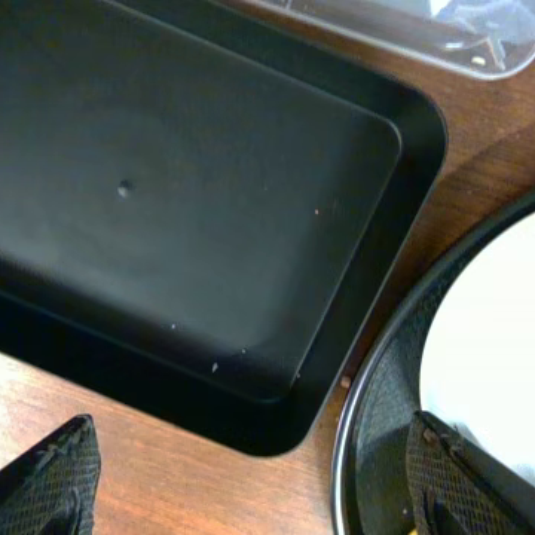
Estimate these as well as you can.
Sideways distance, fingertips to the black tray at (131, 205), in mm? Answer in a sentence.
The lateral shift required before the jaws line up with the black tray at (131, 205) is 66 millimeters to the left.
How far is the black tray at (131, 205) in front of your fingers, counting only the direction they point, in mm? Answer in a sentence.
The gripper's remaining advance to be level with the black tray at (131, 205) is 175 millimeters.
